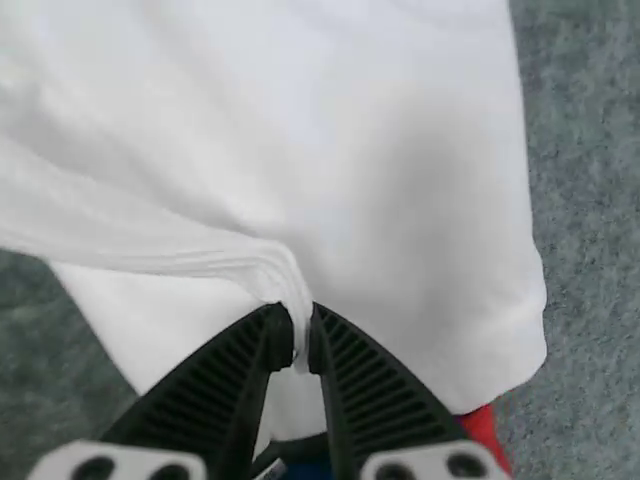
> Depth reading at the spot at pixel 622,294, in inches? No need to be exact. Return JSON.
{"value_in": 8}
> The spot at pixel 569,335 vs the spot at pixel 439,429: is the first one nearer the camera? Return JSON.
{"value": false}
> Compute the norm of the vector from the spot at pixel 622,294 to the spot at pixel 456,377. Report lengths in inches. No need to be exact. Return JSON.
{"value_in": 5}
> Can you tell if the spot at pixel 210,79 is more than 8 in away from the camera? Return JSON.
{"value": false}
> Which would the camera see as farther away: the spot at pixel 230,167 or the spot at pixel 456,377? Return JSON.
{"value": "spot at pixel 456,377"}
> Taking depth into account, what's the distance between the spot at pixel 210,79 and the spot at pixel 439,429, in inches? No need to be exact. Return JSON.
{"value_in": 4}
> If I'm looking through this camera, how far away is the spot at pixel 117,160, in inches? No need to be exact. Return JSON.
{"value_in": 5}
